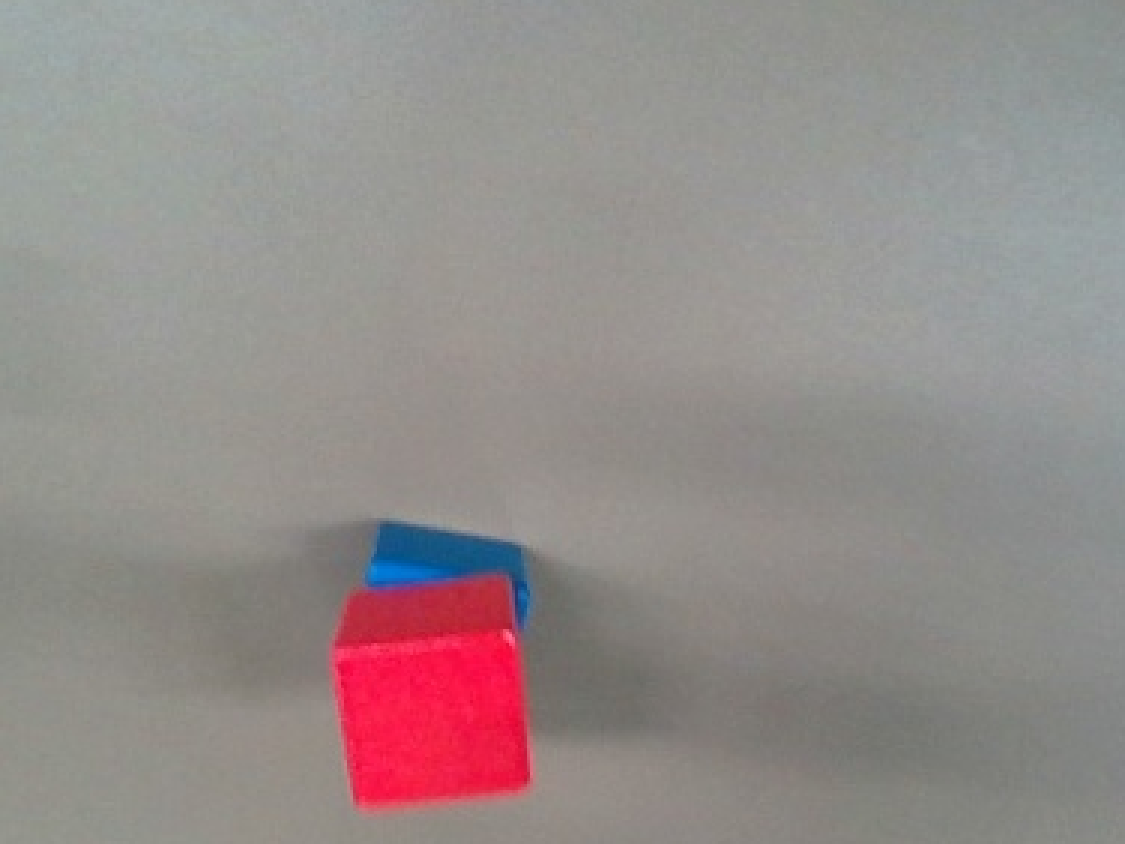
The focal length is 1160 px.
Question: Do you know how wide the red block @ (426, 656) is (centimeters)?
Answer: About 5.0 cm.

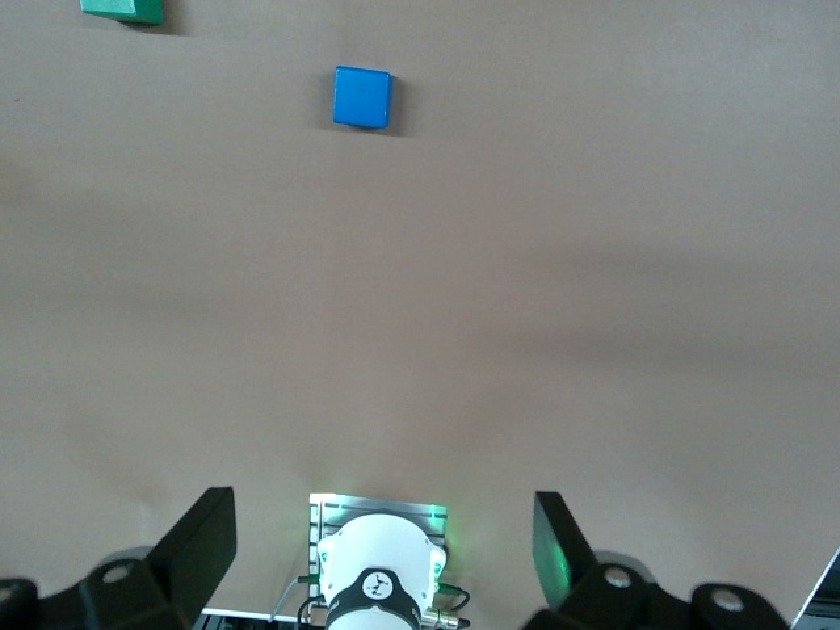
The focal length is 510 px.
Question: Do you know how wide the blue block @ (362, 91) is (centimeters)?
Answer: About 5.2 cm.

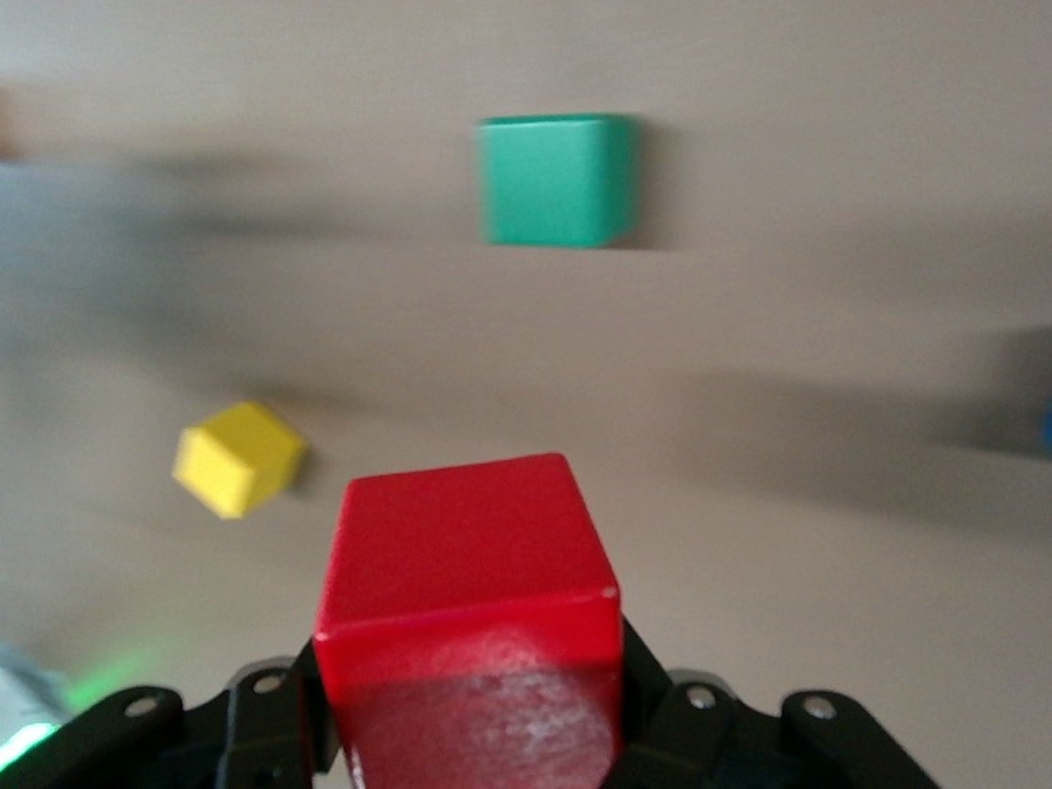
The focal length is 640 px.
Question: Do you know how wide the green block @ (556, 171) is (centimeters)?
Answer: About 4.9 cm.

